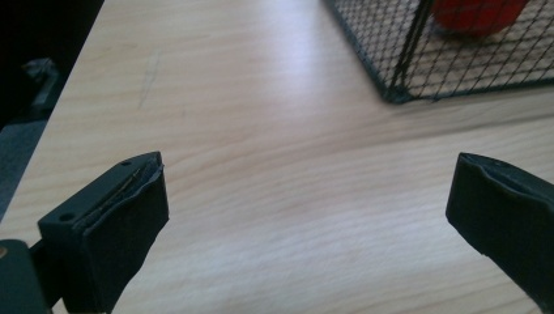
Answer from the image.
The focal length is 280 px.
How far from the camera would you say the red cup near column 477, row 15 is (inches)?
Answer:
about 8.7in
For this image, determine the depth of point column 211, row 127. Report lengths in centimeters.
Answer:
about 20.8cm
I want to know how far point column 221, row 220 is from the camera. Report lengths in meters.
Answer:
about 0.164m
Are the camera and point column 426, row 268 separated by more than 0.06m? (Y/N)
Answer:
Y
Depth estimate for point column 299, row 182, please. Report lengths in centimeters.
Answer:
about 17.7cm
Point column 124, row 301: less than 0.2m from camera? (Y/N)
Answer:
Y
